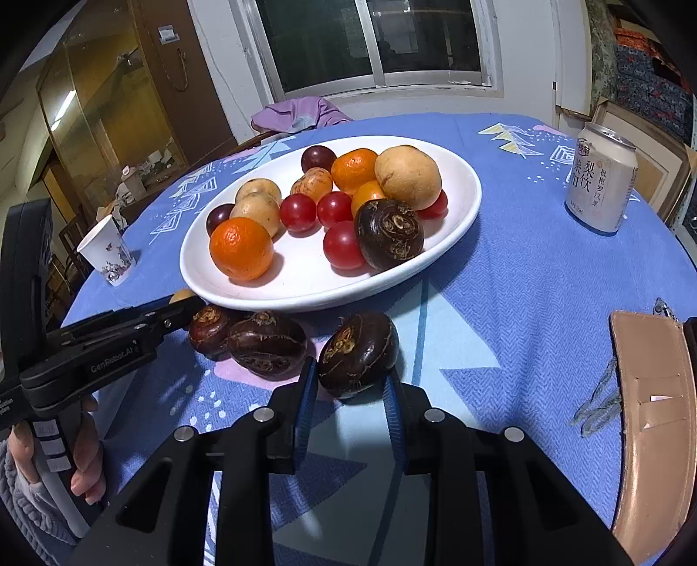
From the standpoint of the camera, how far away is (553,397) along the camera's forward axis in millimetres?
97

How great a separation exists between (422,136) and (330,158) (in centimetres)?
17.8

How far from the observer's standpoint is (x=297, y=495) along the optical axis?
0.097 metres

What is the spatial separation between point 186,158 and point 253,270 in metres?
1.149

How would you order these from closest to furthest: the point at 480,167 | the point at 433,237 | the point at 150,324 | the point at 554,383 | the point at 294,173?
the point at 554,383 < the point at 150,324 < the point at 433,237 < the point at 480,167 < the point at 294,173

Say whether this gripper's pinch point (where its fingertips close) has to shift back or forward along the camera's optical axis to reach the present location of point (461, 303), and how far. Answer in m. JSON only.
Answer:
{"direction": "forward", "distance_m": 0.020}

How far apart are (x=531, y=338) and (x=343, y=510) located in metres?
0.128

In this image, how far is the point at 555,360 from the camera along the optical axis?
10.9 centimetres

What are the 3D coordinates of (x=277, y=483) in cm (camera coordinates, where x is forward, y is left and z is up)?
(10.3, 3.5, -8.9)

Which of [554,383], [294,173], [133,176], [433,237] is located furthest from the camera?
[133,176]

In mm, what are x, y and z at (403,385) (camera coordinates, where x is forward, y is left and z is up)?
(100, -21, -35)

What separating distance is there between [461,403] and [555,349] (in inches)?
2.48

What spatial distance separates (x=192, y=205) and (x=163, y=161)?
1.307m

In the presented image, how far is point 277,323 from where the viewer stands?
122 mm

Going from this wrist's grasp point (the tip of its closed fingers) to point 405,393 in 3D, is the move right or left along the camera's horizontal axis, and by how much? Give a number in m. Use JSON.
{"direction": "right", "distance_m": 0.020}

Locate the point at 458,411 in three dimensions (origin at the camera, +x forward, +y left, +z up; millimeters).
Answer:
(110, -50, -53)

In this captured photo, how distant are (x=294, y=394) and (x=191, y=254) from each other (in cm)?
16.6

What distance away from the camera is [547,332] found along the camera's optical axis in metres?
0.120

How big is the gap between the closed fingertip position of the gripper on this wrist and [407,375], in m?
0.028

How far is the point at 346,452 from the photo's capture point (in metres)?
0.109

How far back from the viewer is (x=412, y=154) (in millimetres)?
145

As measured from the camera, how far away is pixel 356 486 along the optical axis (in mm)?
97

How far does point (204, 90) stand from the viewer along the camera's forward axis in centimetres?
87.2

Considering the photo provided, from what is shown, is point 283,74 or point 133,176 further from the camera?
point 283,74

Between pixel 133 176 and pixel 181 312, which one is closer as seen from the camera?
pixel 181 312

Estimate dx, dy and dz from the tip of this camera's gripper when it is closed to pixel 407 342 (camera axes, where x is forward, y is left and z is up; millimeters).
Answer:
(11, -30, 12)
